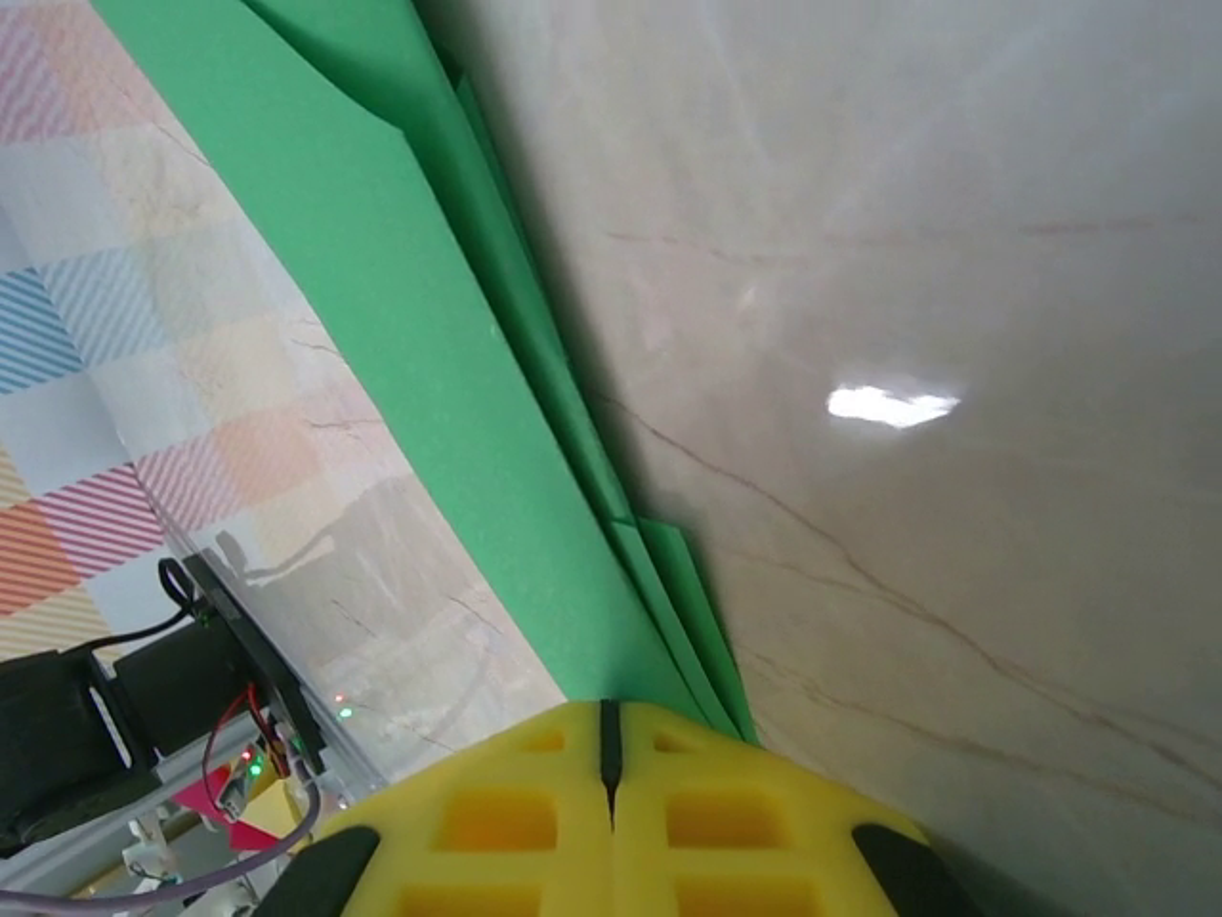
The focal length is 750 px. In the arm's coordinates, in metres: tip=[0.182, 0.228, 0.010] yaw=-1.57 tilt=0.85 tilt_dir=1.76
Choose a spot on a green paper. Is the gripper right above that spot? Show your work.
Green paper: pixel (333, 186)
Going straight down, the gripper lands at: (639, 724)
Gap right in the image ≈ -0.049 m
Gap up in the image ≈ 0.059 m
Image right, in the arm's axes = (cos(yaw), sin(yaw)) = (cos(-1.57), sin(-1.57)) = (0.001, -1.000)
Image up, in the arm's axes = (-sin(yaw), cos(yaw)) = (1.000, 0.001)
Move = gap right · image right + gap up · image up = -0.049 · (0.001, -1.000) + 0.059 · (1.000, 0.001) = (0.059, 0.049) m
New position = tip + move = (0.182, 0.228) + (0.059, 0.049) = (0.241, 0.277) m
Distance to move = √(0.059² + 0.049²) = 0.077 m
Lined up (within 0.02 m)? 0.077 ≥ 0.02, so no
